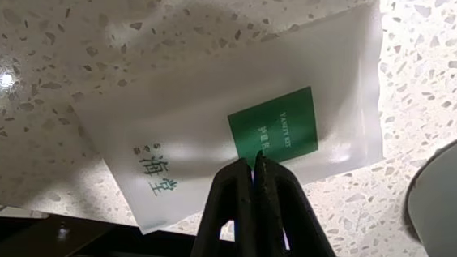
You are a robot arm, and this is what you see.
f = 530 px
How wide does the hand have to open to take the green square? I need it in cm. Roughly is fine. roughly 3 centimeters
